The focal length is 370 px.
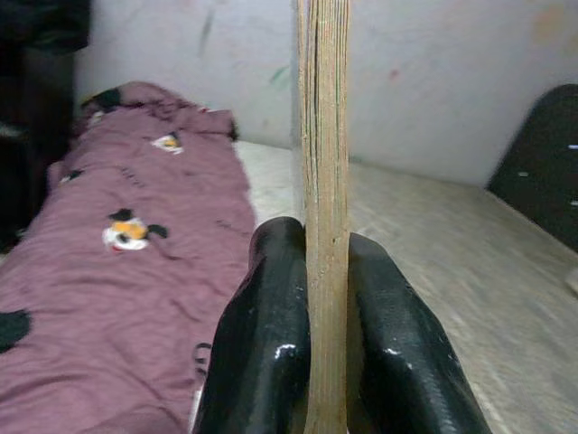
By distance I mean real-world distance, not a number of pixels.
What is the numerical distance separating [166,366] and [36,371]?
0.500ft

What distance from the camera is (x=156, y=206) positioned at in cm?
83.1

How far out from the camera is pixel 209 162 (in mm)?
1075

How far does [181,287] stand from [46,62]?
78.6 cm

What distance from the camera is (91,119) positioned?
116.2 cm

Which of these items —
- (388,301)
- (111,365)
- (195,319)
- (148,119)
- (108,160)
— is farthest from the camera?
(148,119)

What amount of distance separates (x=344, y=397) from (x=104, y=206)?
0.825 metres

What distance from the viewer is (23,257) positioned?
2.030 ft

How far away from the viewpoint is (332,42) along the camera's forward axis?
78 millimetres

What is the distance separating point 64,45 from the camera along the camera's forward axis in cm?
90.1

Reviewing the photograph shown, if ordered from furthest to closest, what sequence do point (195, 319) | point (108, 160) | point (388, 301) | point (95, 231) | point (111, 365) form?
1. point (108, 160)
2. point (95, 231)
3. point (195, 319)
4. point (111, 365)
5. point (388, 301)

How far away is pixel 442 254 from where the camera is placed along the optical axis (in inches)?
42.03

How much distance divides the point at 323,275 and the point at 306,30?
0.175ft

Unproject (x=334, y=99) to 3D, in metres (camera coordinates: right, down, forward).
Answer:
(0.009, -0.024, 0.076)

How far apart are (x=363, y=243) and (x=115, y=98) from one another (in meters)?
1.339

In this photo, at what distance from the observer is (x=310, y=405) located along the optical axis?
74mm

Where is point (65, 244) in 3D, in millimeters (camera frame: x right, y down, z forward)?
(-408, 54, 660)

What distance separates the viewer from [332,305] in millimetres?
72

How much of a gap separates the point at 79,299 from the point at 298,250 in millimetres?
598

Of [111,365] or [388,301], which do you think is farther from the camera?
[111,365]

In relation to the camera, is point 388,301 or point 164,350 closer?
point 388,301

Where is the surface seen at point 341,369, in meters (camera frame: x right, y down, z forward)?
(0.010, 0.031, 0.073)
